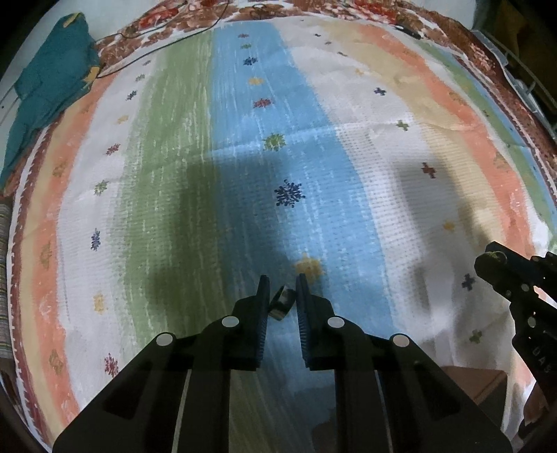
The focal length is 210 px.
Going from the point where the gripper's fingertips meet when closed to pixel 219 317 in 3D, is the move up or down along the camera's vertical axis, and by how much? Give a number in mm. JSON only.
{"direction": "down", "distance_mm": 26}

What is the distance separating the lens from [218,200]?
16.6cm

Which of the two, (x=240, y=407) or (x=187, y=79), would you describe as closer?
(x=240, y=407)

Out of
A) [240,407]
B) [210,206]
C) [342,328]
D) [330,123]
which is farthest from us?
[330,123]

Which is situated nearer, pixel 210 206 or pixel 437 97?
pixel 210 206

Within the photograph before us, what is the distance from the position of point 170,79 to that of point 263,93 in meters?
0.159

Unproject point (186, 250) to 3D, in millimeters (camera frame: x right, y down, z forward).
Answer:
(-72, 15, 151)

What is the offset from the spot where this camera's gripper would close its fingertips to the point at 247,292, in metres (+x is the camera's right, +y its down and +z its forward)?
(-0.024, 0.009, 0.012)

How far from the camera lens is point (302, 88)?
20.8cm

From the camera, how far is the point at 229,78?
22.0cm

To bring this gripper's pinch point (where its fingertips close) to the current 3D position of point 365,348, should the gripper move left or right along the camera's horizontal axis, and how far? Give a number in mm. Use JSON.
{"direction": "right", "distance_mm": 28}

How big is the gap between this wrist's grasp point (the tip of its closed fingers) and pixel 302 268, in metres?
0.025

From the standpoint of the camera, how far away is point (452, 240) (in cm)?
15.1

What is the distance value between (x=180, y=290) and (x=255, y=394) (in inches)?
3.65

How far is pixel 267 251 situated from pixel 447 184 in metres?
0.191

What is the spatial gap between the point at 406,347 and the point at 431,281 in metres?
0.118

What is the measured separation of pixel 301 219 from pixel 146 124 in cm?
21.7

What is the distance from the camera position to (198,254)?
15.0cm

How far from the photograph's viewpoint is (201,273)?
14.5cm

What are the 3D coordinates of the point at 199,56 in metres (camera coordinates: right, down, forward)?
(-0.135, -0.284, 0.246)

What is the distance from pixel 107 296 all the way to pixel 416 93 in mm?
439

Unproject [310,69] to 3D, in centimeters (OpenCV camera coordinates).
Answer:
(3.7, -21.1, 22.3)

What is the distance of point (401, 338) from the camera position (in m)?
0.060

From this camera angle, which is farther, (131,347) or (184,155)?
(184,155)

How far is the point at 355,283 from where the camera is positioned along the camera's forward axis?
14.6 cm

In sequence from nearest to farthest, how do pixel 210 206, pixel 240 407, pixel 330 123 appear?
pixel 240 407, pixel 210 206, pixel 330 123

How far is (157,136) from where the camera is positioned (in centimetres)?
18.9
